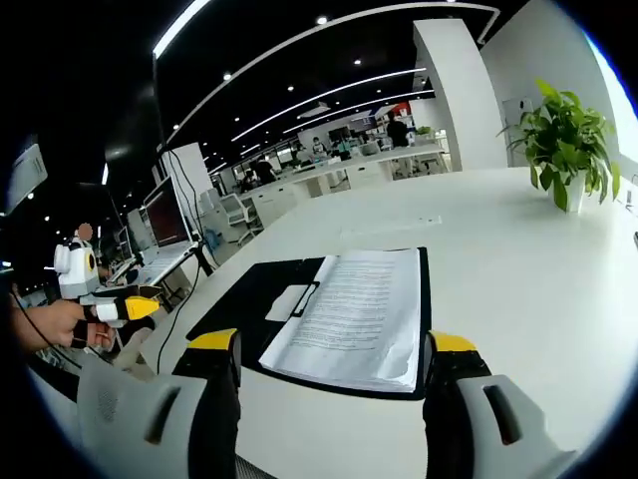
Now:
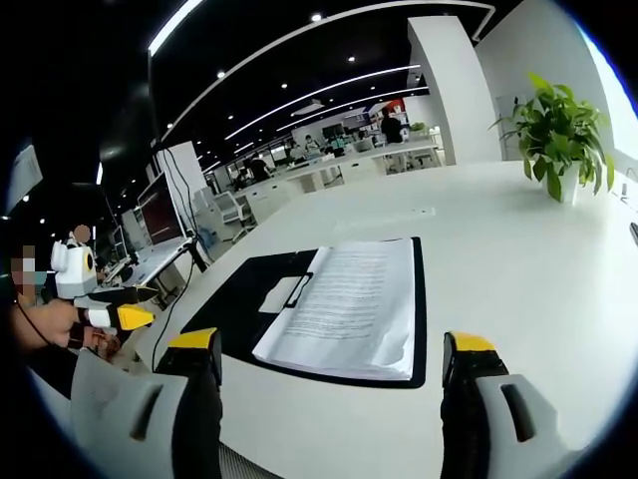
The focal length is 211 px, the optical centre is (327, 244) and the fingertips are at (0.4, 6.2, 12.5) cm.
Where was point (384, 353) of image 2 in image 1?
[389, 366]
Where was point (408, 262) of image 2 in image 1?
[414, 274]
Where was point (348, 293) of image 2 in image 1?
[354, 304]
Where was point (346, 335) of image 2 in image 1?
[352, 347]
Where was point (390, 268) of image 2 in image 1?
[396, 279]
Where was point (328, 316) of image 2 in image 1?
[334, 327]
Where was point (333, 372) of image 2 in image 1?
[338, 383]
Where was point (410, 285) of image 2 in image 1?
[416, 297]
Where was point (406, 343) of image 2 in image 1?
[410, 357]
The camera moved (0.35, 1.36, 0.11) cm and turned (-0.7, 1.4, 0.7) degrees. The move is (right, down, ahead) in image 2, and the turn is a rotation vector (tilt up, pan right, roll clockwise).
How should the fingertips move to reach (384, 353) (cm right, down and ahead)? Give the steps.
In image 1: (389, 366)
Lens distortion: too large to triangulate
Depth by eye ≈ 20.0 cm
Right of the camera ≈ 6.2 cm
Down from the camera ≈ 11.8 cm
Offset = (right, down, depth) - fingertips = (6.2, 11.8, 20.0) - (0.4, 6.2, 12.5) = (5.8, 5.6, 7.5) cm
Between the fingers? no
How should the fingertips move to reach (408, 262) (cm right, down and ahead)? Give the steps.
In image 1: (414, 274)
Lens distortion: small
Corrected for the turn = (414, 274) rotated by (0.7, -1.4, -0.7) degrees = (408, 270)
Shift in y = 270 - 262 = 8 px, too small to triangulate
Depth by eye ≈ 35.0 cm
Right of the camera ≈ 14.1 cm
Down from the camera ≈ 3.3 cm
Offset = (right, down, depth) - fingertips = (14.1, 3.3, 35.0) - (0.4, 6.2, 12.5) = (13.7, -2.9, 22.5) cm
Between the fingers? no
